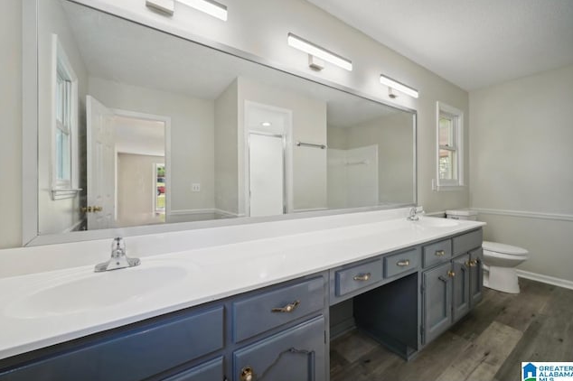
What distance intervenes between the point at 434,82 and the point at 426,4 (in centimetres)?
121

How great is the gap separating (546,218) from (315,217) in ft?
9.50

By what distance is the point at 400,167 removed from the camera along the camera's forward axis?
91.4 inches

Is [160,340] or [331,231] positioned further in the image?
[331,231]

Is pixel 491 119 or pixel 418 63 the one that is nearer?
pixel 418 63

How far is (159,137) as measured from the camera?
3.77ft

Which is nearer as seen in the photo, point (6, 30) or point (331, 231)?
point (6, 30)

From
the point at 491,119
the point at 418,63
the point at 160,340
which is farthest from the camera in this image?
the point at 491,119

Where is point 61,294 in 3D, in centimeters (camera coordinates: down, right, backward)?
(35, -76, -78)

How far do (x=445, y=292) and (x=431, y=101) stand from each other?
203cm

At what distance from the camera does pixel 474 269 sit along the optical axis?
194cm

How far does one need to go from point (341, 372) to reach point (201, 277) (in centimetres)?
118

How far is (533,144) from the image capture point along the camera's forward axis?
2.68 metres

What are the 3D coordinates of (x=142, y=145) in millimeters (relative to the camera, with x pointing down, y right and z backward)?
(-213, -689, -1112)

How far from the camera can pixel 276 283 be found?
2.85ft

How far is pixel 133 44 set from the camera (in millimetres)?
1065

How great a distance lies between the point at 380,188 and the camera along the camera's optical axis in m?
2.14

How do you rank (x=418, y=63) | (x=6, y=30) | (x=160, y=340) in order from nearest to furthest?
(x=160, y=340) < (x=6, y=30) < (x=418, y=63)

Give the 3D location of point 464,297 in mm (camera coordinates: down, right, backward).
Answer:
(835, 1383, -1812)

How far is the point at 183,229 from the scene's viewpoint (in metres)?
1.16

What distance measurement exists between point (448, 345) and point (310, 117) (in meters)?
1.90

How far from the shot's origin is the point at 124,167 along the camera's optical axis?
1083mm

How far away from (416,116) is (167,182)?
2.43 m
